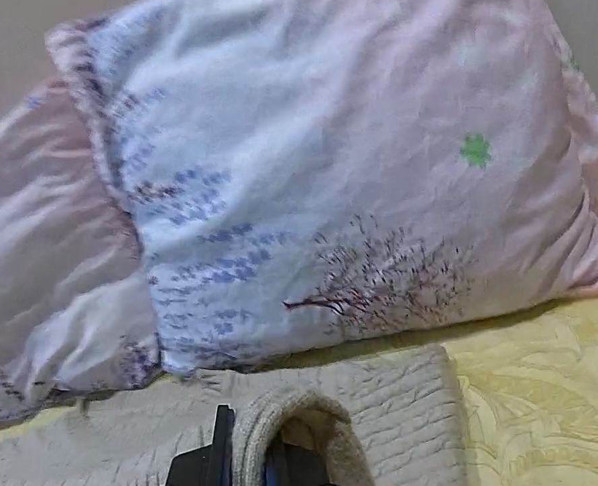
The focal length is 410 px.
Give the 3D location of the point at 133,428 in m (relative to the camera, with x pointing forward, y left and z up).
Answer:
(0.329, 0.151, -0.168)

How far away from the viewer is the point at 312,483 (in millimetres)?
80

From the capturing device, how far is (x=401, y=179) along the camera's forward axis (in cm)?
26.4

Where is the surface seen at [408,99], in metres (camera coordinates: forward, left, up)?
(0.260, -0.075, 0.098)

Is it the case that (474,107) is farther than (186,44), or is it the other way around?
(186,44)

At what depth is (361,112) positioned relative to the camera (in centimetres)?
26.7

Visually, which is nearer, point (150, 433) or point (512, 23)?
point (512, 23)

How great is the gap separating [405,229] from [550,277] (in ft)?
0.393

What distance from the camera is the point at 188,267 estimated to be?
33.5 centimetres

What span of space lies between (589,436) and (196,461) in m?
0.219

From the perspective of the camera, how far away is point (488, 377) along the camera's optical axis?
0.801 feet

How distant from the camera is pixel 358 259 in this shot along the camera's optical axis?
11.14 inches

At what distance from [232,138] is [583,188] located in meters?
0.283

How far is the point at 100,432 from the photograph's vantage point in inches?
13.37

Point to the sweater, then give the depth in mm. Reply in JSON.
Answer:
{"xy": [394, 413], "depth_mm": 233}

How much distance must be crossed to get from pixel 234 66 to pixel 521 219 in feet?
0.773

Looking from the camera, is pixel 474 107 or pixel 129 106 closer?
pixel 474 107

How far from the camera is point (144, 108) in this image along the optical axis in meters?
0.339
